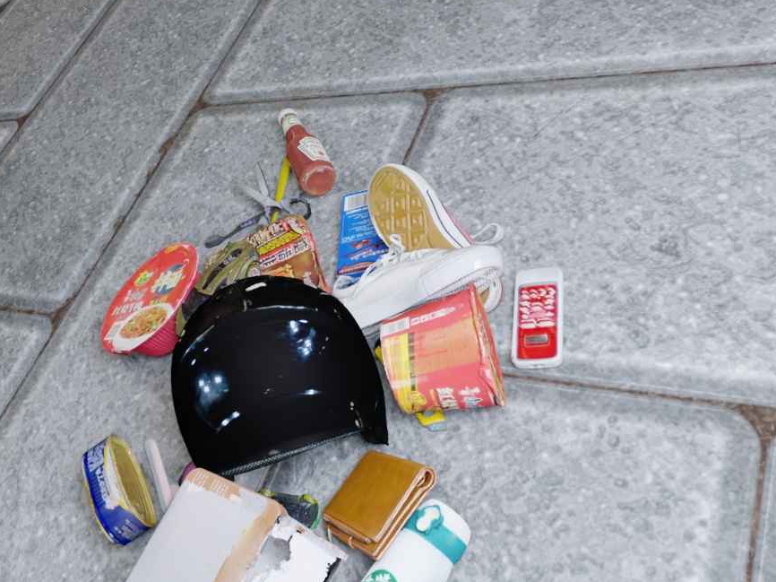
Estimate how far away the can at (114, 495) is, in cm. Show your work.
Edge pixels: (100, 440), (135, 538)
Actual size ~ 13.0 cm
Apparent size = sqrt((135 - 100)**2 + (538 - 440)**2) = 104 px
Focal length ~ 820 px
Depth = focal length * actual size / apparent size = 820 * 13.0 / 104 = 102.5 cm
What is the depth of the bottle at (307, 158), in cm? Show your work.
Edge pixels: (284, 109), (325, 194)
Actual size ~ 15.0 cm
Apparent size = sqrt((325 - 284)**2 + (194 - 109)**2) = 94 px
Depth = focal length * actual size / apparent size = 820 * 15.0 / 94 = 130.9 cm
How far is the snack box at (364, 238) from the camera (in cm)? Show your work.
Edge pixels: (361, 190), (353, 283)
Actual size ~ 13.0 cm
Apparent size = sqrt((361 - 353)**2 + (283 - 190)**2) = 93 px
Depth = focal length * actual size / apparent size = 820 * 13.0 / 93 = 114.6 cm
